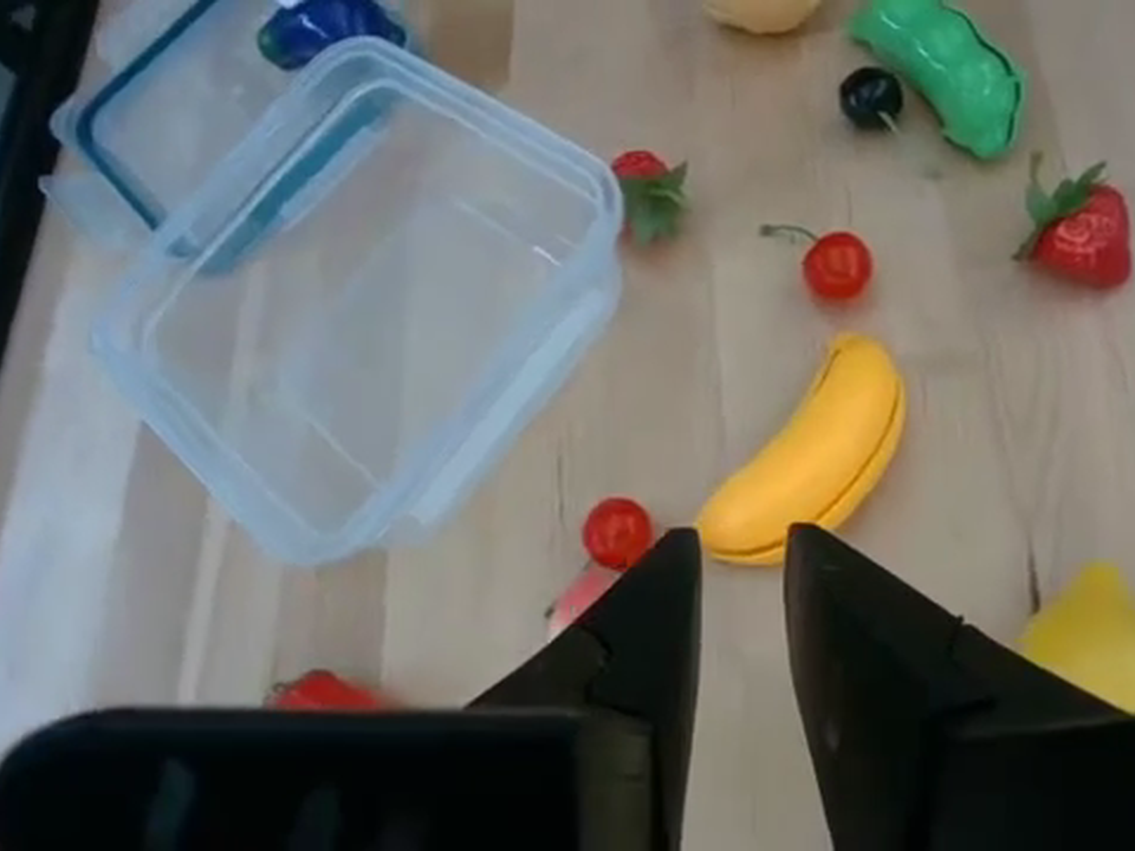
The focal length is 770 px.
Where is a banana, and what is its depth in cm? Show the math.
Pixel: (809, 476)
Opposite edges: (738, 561), (893, 364)
Size in pixels = √((893 − 738)² + (561 − 364)²) = 251 px
Physical size ≈ 8.4 cm
Distance from the camera = focal length × physical size / size in pixels = 770 × 8.4 / 251 = 25.8 cm
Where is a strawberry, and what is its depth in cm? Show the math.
Pixel: (1077, 247)
Opposite edges: (1028, 212), (1128, 232)
Size in pixels = √((1128 − 1028)² + (232 − 212)²) = 102 px
Physical size ≈ 3.3 cm
Distance from the camera = focal length × physical size / size in pixels = 770 × 3.3 / 102 = 24.9 cm
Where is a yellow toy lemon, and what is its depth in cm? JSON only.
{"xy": [1093, 637], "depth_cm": 20.6}
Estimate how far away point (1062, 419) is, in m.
0.261
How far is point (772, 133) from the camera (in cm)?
32.8
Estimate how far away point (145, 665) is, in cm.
31.3
